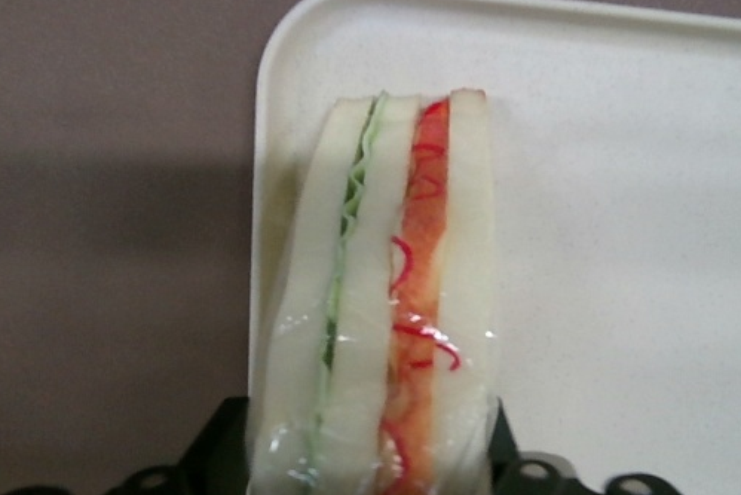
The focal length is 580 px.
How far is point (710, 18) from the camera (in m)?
0.180
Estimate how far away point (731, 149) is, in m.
0.190
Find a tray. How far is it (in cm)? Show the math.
Pixel: (707, 174)
Endpoints: (570, 459), (621, 8)
Span in the image = sqrt((621 - 570)^2 + (459 - 8)^2) = 454 px
Real span ≈ 15.3 cm
Distance = focal length * real span / span in the image = 580 * 15.3 / 454 = 19.5 cm
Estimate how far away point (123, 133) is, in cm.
18.3
